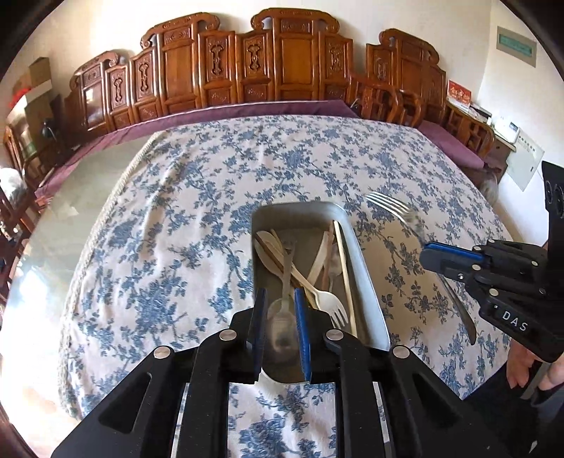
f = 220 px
Find which of pixel column 361, row 117 and the metal tray at column 366, row 282 lies farther from the camera. Answer in JSON. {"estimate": "pixel column 361, row 117"}
Which of the two, the white plastic fork at column 327, row 302 or pixel column 182, row 70, is further from the camera? Answer in JSON. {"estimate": "pixel column 182, row 70"}
At what distance from the camera does the tablecloth at column 176, row 218 appear? [centimeters] Answer in JSON. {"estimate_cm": 33.4}
The metal spoon at column 282, row 317 vs pixel column 226, row 302: is the first one nearer the camera? Answer in JSON. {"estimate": true}
How far away from the viewer does pixel column 356, row 191 sit? [centimeters] Answer in JSON. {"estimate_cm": 38.3}
Roughly how much farther back than pixel column 463, row 252 is pixel column 143, row 149? [centimeters] Answer in JSON. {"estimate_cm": 38.2}
